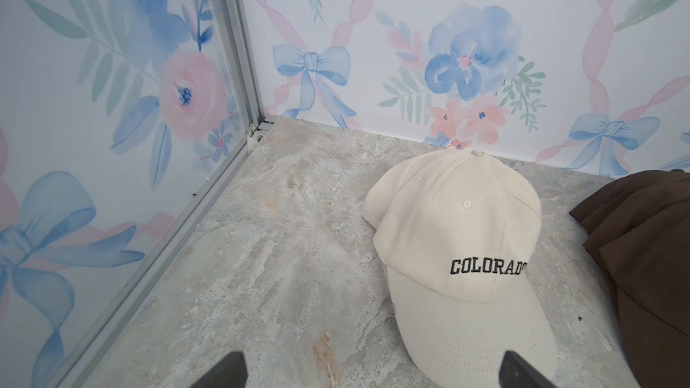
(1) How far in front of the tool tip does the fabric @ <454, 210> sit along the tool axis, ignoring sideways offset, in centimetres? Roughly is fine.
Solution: approx. 17 centimetres
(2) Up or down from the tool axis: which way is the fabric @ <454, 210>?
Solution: down
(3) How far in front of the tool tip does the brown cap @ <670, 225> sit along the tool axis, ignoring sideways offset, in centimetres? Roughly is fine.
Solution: approx. 20 centimetres
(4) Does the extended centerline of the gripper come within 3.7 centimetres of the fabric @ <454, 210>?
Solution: no
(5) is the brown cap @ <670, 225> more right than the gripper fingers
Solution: yes
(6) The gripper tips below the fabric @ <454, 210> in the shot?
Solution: yes
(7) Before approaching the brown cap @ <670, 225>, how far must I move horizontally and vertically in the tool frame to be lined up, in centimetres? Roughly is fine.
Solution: 33 centimetres right, 6 centimetres down
